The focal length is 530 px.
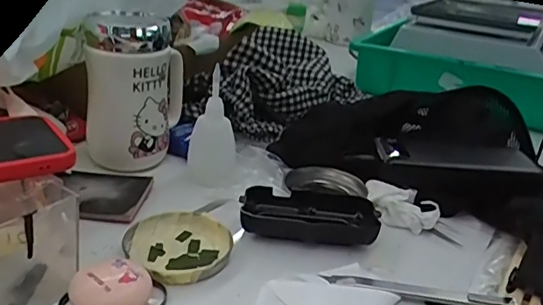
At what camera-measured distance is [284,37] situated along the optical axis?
732 millimetres

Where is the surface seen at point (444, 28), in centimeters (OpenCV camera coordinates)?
(29.0, -20.8, 88.9)

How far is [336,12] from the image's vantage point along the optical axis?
3.658ft

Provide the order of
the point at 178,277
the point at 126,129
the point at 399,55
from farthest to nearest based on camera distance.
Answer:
1. the point at 399,55
2. the point at 126,129
3. the point at 178,277

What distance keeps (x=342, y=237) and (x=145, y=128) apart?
0.205 metres

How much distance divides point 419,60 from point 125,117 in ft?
1.402

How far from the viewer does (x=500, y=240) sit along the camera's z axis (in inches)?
18.10

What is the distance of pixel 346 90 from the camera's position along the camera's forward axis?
718mm

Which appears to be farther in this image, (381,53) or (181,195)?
(381,53)

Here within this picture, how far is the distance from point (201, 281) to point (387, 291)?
131 mm

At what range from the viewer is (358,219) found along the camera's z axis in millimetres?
449

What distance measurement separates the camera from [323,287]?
0.371 m

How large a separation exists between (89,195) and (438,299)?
28.5 cm

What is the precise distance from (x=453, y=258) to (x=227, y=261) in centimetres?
18.7

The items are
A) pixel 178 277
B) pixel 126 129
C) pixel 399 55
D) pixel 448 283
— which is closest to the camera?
pixel 178 277

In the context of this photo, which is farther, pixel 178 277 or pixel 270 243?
pixel 270 243

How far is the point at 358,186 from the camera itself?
519 millimetres

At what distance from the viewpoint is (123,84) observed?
1.533 feet

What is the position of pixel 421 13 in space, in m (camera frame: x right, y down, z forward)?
(0.255, -0.236, 0.901)

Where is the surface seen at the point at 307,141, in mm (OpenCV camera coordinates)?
(42, -13, 610)

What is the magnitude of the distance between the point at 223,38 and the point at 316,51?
132mm

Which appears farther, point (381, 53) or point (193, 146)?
point (381, 53)

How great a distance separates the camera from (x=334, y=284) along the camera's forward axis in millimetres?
376
